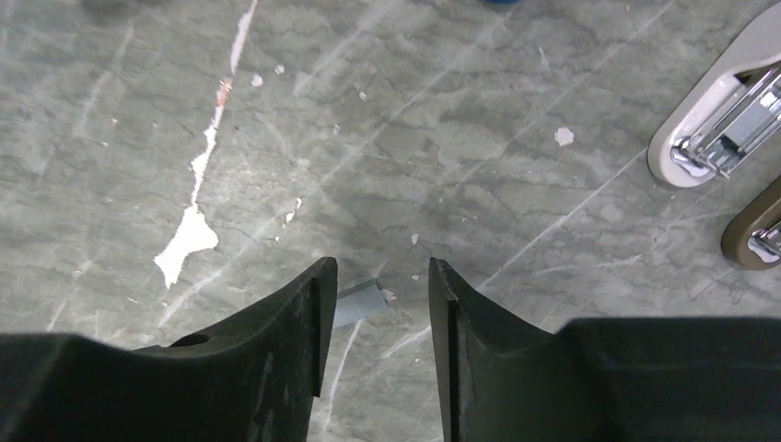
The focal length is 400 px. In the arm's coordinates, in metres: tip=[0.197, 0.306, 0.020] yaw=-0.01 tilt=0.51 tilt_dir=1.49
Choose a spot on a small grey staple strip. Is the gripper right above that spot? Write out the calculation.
Small grey staple strip: at (361, 301)
Where the gripper would land: (382, 252)
Offset right in the picture ≈ -0.010 m
Offset up in the picture ≈ -0.023 m
Picture right, in the arm's axes = (cos(yaw), sin(yaw)) = (cos(-0.01), sin(-0.01)) = (1.000, -0.010)
Picture up, in the arm's axes = (-sin(yaw), cos(yaw)) = (0.010, 1.000)
Move = offset right · picture right + offset up · picture up = -0.010 · (1.000, -0.010) + (-0.023) · (0.010, 1.000) = (-0.010, -0.023) m
New position = tip + move = (0.197, 0.306) + (-0.010, -0.023) = (0.187, 0.283) m
Distance to move = √((-0.010)² + (-0.023)²) = 0.025 m
Lined up (within 0.02 m)? 0.025 ≥ 0.02, so no
